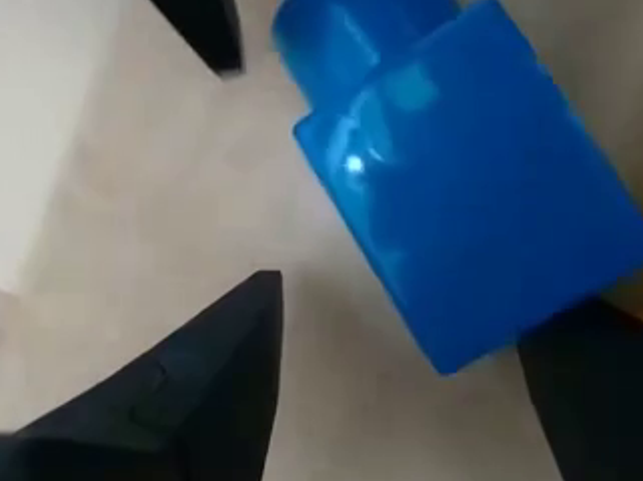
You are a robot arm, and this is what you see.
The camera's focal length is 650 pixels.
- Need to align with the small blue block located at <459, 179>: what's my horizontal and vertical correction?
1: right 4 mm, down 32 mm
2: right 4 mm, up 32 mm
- 2: right 4 mm, up 32 mm
